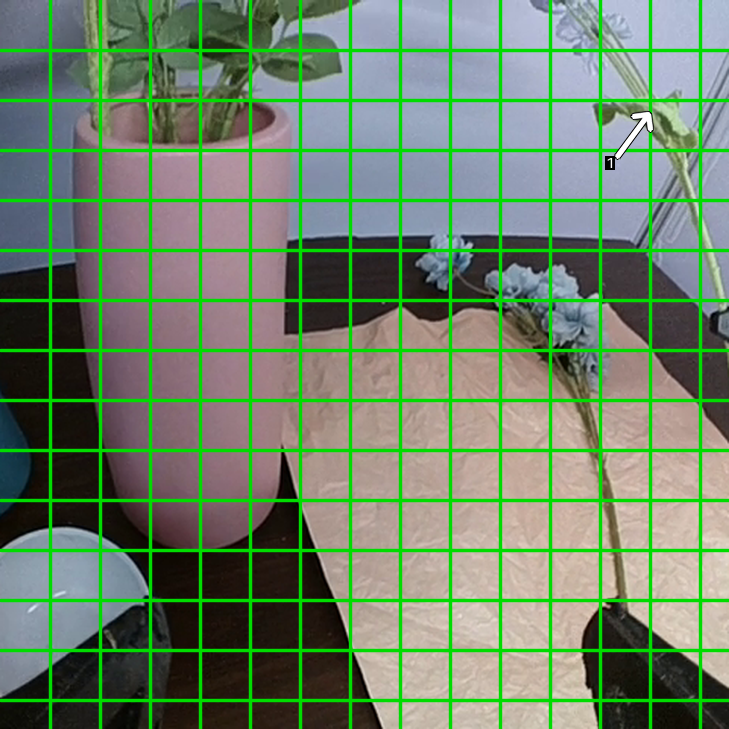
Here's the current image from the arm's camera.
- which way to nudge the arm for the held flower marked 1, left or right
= right
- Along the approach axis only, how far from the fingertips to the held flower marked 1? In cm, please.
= 30
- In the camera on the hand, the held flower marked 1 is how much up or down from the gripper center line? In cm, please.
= 14 up
